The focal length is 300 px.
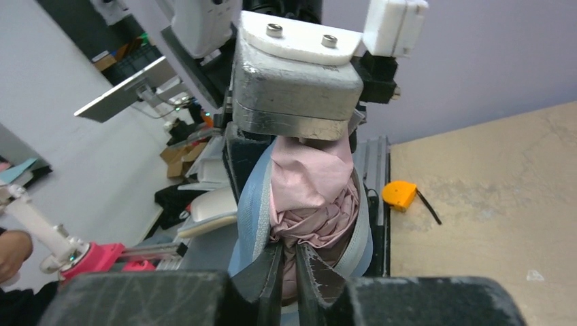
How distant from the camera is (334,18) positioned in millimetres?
558

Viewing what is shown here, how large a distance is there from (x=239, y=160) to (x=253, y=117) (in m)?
0.062

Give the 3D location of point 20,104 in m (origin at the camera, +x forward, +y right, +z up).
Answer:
(1.993, -1.865, 0.428)

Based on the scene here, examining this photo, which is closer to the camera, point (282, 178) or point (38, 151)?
point (282, 178)

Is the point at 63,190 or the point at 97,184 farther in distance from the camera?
the point at 97,184

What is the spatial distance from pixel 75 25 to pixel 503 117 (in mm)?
1162

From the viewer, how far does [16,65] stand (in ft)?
6.597

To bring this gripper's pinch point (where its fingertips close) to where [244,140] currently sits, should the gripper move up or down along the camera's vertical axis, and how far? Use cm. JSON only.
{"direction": "up", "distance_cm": 4.9}

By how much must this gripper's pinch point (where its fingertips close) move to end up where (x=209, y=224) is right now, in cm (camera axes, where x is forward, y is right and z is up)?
(57.1, -20.2, -10.4)

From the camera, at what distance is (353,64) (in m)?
0.100

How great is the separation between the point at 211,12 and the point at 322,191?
28.3cm

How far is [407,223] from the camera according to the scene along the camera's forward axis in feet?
1.680

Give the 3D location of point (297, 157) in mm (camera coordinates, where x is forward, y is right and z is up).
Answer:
(109, 1, 4)

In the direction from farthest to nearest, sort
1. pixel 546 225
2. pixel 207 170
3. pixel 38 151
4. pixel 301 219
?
pixel 38 151
pixel 207 170
pixel 546 225
pixel 301 219

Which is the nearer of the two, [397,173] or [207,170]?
[397,173]

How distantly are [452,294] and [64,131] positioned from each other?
2778 millimetres

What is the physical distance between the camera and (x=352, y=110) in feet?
0.325

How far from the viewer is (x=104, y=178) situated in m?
2.333

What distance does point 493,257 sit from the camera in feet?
1.329

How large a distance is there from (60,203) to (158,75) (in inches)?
63.31

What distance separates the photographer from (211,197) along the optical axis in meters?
0.785

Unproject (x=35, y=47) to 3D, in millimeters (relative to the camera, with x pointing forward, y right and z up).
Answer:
(2123, -1882, 872)

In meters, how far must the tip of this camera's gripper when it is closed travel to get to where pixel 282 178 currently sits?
0.047

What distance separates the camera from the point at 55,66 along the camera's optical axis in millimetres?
2220

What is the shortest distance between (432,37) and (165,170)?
2.718 m

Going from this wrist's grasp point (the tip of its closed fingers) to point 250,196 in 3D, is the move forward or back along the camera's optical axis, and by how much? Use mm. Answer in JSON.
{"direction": "back", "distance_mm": 24}

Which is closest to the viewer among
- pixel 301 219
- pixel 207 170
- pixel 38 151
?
pixel 301 219
